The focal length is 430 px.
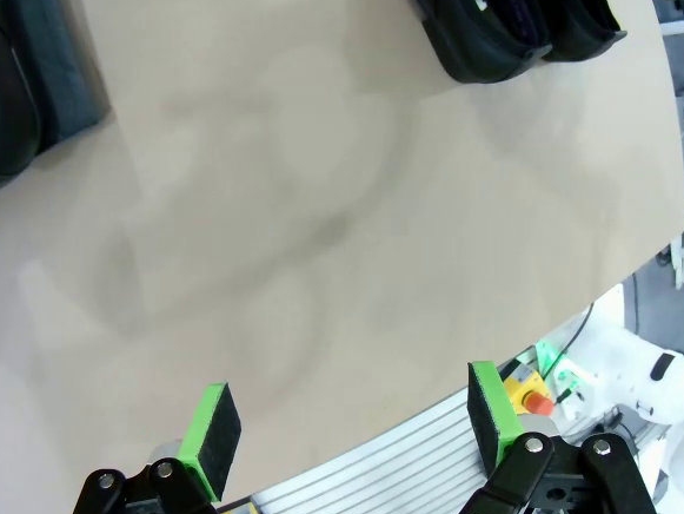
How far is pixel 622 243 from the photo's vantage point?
0.501 meters

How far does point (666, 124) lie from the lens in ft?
1.619

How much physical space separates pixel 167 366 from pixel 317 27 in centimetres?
31.7

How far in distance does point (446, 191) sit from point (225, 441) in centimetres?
32.9

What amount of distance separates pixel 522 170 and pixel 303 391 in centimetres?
31.7

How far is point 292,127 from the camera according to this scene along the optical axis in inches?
13.29

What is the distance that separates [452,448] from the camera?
2.180 feet

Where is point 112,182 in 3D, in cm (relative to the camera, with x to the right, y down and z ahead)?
(-18.1, -5.9, 30.1)

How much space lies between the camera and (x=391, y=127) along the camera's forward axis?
1.194 feet

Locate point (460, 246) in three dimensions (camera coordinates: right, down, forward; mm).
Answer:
(118, -10, 413)

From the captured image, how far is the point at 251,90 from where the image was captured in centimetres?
32.0

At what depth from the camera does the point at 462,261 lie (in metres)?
0.417

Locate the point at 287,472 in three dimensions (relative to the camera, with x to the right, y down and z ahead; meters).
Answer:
(-0.057, 0.226, 0.409)

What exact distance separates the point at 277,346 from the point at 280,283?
58 millimetres

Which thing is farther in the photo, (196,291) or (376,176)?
(376,176)

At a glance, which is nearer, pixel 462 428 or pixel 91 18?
pixel 91 18

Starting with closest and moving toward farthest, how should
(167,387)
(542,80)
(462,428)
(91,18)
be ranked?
1. (91,18)
2. (167,387)
3. (542,80)
4. (462,428)

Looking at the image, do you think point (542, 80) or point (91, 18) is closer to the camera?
point (91, 18)

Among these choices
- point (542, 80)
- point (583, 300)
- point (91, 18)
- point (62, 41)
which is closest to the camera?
point (62, 41)

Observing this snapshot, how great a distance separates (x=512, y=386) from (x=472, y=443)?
147 millimetres

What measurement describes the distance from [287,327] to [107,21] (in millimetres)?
305

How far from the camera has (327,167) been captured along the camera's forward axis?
13.95 inches

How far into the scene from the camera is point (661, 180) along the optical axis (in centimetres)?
51.0
